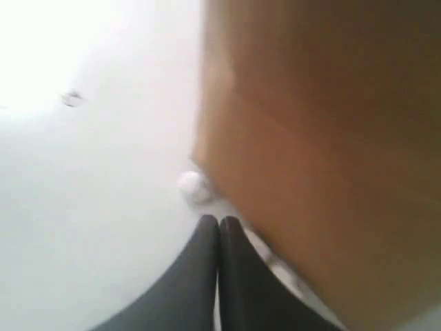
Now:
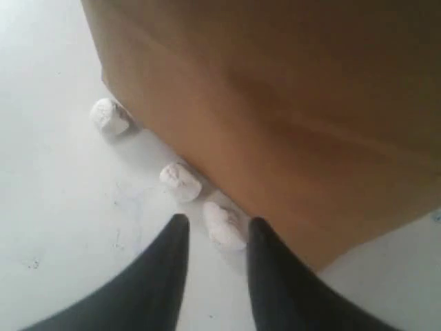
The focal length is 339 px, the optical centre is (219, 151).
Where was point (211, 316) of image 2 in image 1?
out of view
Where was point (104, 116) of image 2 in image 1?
[190, 185]
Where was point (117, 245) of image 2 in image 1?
hidden
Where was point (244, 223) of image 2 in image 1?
[300, 289]
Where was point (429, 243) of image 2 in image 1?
out of view
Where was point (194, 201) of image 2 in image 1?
hidden
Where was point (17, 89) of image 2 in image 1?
[121, 158]
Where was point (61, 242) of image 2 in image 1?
[147, 282]
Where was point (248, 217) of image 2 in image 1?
[303, 285]
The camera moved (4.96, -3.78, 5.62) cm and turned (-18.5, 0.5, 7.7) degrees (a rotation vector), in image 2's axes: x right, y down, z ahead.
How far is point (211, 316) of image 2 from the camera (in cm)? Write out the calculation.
Same point in image 1: out of view, so can't triangulate
Depth ≈ 19.6 cm
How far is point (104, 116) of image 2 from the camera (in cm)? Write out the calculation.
Same point in image 1: (190, 185)
Lens distortion: small
With the camera's turn undone = (190, 185) rotated by (18.5, -0.5, -7.7) degrees = (184, 78)
Disparity in x = 184 − 104 = 80 px
Pixels from centre = 184 − 219 = -35 px
Depth = (focal length × move right − pixels from centre × move ahead) ÷ disparity = (339 × 4.96 − (-35) × 5.62) ÷ 80 = (1681.44 − (-196.7)) ÷ 80 = 1878.14 ÷ 80 = 23.5 cm
